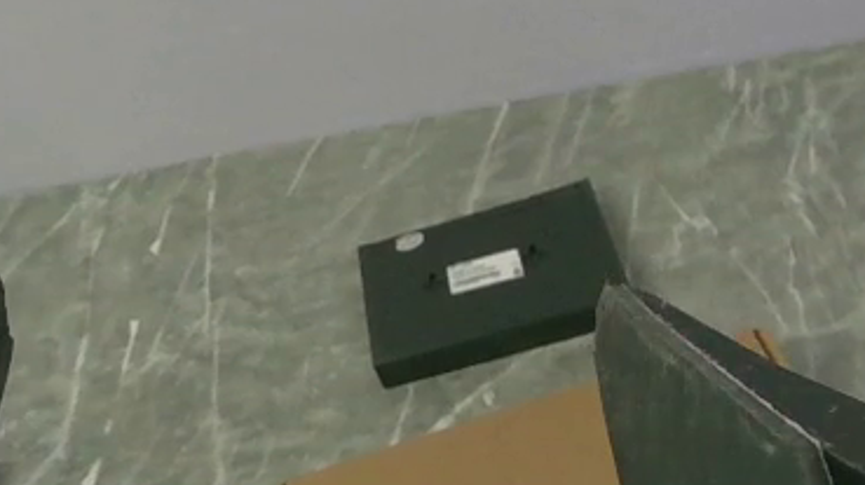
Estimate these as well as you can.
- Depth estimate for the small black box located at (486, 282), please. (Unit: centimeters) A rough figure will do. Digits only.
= 63
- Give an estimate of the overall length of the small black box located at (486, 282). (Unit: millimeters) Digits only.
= 156
